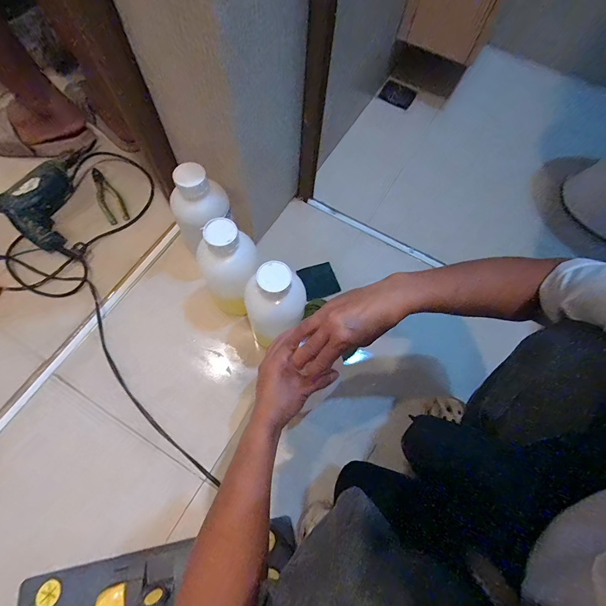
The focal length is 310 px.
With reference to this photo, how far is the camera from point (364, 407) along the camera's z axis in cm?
56.6

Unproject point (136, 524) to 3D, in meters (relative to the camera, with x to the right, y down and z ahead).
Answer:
(-0.263, 0.350, 0.497)

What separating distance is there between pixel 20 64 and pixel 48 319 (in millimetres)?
592

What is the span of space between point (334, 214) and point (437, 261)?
270mm

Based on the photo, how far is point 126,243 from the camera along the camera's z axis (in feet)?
2.287

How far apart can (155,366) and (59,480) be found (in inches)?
8.55

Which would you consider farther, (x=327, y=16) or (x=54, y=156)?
(x=54, y=156)

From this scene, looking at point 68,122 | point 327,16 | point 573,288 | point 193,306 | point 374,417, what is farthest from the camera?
point 68,122

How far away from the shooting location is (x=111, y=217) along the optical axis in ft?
2.399

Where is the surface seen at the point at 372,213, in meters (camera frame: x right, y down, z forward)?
(0.204, -0.261, 0.919)

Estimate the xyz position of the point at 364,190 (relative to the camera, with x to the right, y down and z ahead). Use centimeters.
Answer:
(16.8, -30.6, 85.3)

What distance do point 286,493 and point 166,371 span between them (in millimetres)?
305

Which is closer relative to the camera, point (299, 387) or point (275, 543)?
point (299, 387)

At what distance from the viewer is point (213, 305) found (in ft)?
2.060

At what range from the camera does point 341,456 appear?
0.540 meters

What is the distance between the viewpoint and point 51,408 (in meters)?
0.533

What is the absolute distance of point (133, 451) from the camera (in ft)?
1.741

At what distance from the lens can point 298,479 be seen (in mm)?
527

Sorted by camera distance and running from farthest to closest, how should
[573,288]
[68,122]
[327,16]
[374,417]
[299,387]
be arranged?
[68,122] > [374,417] > [327,16] > [299,387] > [573,288]

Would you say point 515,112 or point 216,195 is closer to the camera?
point 515,112

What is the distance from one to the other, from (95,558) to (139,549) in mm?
62

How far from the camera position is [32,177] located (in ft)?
2.297
